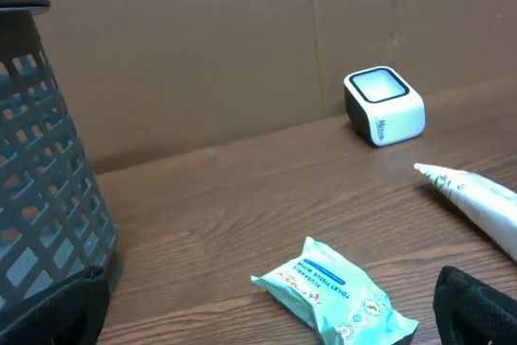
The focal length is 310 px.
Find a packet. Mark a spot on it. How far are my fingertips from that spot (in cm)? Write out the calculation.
Where the fingertips would meet: pixel (263, 283), depth ≈ 9.5 cm
Packet: pixel (324, 287), depth ≈ 24.8 cm
Forward = object depth - fingertip depth = 24.8 - 9.5 = 15.3 cm
Right of the fingertips ≈ 4.7 cm
Down from the fingertips ≈ 5.8 cm
Distance = √(forward² + right² + down²) = √(15.3² + 4.7² + 5.8²) = 17.0 cm
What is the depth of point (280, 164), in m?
0.502
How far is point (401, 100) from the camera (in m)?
0.461
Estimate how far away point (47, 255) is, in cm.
23.1
